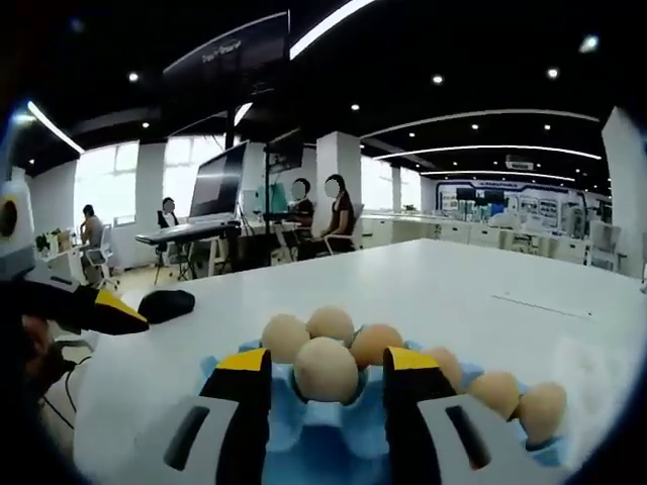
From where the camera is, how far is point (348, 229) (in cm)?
208.9

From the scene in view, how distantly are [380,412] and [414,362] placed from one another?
4.1cm

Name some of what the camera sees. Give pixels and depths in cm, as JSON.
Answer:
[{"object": "black computer mouse", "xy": [168, 303], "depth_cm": 23.9}, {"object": "moulded blue egg tray", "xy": [283, 424], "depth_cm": 8.9}]

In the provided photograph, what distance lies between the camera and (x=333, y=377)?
4.15 inches

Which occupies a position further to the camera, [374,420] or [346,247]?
[346,247]

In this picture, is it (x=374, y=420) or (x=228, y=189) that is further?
(x=228, y=189)

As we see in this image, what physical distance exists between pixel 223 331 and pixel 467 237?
258.5cm

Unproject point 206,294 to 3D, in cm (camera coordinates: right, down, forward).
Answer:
(-22.0, 8.0, 34.1)

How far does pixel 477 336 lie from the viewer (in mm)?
189

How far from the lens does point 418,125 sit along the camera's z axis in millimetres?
3608

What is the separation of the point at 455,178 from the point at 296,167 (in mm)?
5786

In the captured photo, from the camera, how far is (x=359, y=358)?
0.133m

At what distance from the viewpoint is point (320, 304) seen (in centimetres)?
31.3

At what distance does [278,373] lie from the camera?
12.0 centimetres

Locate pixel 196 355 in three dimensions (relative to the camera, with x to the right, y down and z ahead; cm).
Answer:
(-13.8, 11.0, 17.5)

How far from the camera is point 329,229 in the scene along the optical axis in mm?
2274

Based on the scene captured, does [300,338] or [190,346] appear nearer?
[300,338]

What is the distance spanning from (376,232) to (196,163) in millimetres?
3767
